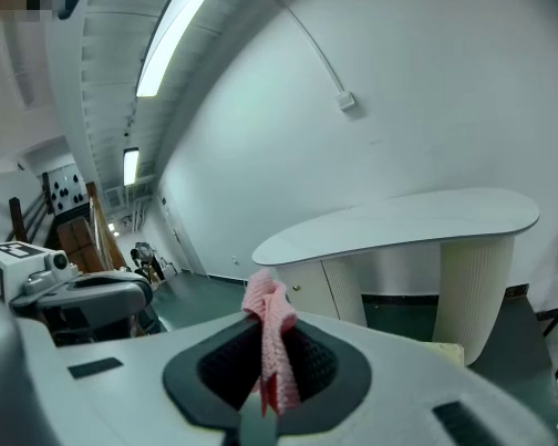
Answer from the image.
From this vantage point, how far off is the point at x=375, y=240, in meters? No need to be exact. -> I'd estimate 0.50 meters.
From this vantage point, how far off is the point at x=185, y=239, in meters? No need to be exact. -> I'd estimate 3.10 meters.
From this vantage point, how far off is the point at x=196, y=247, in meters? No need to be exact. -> I'd estimate 2.86 meters.
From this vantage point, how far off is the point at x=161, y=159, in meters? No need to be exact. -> I'd estimate 2.57 meters.
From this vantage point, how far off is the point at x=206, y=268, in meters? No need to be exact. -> I'd estimate 2.94 meters.
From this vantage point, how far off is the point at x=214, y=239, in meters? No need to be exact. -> I'd estimate 2.27 meters.
